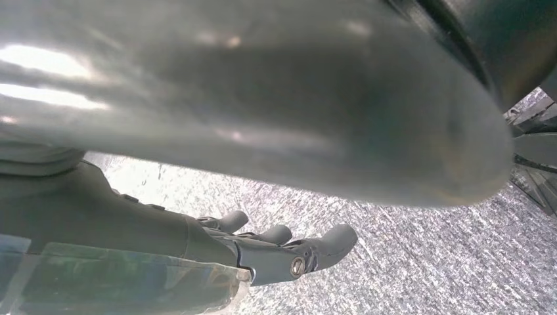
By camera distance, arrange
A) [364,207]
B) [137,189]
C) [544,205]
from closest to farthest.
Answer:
[544,205] → [364,207] → [137,189]

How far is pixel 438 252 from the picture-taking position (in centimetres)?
51.7

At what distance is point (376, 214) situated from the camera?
1.986ft

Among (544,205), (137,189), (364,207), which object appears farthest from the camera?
(137,189)

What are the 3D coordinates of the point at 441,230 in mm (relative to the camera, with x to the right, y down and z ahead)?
(306, 130, 522)

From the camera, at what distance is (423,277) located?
520mm

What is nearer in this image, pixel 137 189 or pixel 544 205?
pixel 544 205

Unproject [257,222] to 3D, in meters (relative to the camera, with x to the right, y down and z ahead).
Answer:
(-0.059, 0.178, 0.821)

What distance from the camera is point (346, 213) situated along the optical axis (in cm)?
64.9

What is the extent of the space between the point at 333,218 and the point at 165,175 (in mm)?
859

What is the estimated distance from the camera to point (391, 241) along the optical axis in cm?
57.2

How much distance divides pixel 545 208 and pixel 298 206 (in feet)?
1.56

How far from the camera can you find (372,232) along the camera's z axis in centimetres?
60.1

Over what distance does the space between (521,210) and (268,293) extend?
575 millimetres

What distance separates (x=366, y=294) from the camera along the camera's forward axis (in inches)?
22.72

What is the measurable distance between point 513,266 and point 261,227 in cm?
55.9

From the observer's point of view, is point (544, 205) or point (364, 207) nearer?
point (544, 205)

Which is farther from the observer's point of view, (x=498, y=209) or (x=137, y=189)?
(x=137, y=189)

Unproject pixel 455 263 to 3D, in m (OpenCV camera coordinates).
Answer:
(0.316, 0.182, 0.497)

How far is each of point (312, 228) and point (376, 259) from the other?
0.17m

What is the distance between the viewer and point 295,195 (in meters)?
0.76

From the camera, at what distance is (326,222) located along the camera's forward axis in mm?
673

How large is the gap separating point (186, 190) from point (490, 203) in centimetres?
95.6
